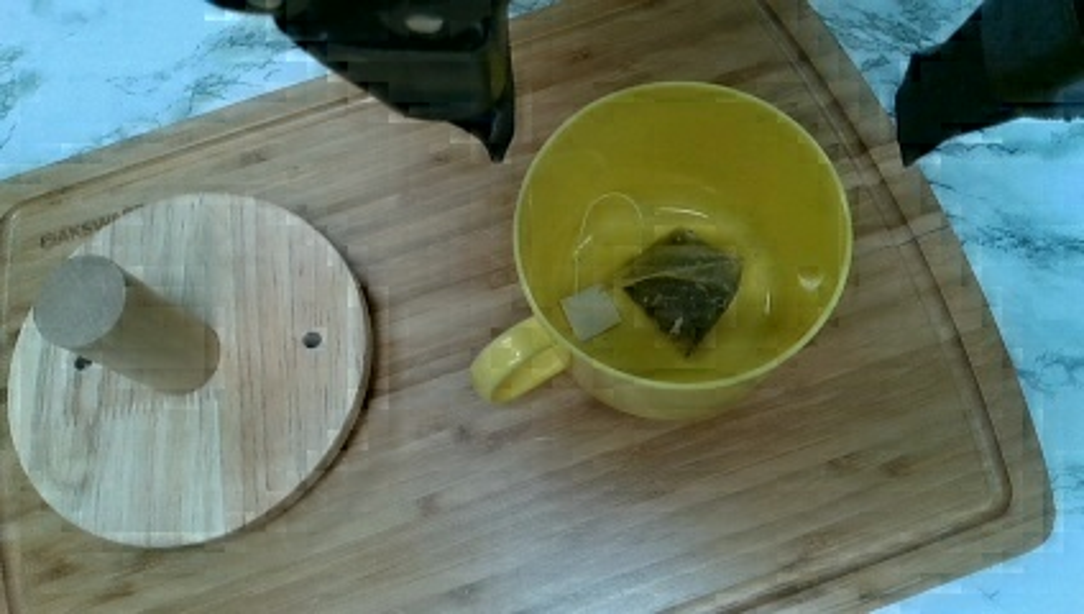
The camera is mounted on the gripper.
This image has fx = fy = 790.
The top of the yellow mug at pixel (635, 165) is 3.8 in above the countertop.
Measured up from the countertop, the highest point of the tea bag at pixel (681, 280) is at 1.2 in.
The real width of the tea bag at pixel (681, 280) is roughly 1.5 in.
